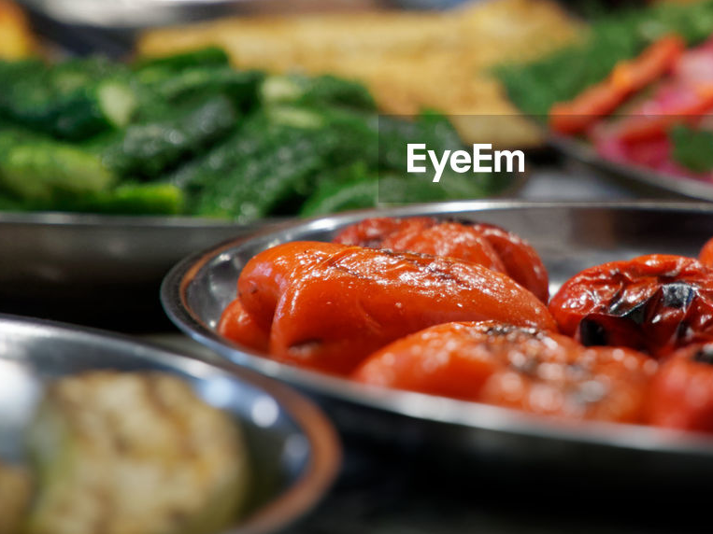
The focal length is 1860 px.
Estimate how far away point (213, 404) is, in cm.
63.2
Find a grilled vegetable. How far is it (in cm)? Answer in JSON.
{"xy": [132, 465], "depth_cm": 60.5}
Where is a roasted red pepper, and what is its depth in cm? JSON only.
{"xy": [370, 300], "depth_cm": 68.6}
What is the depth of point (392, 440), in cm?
62.2
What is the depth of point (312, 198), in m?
0.892
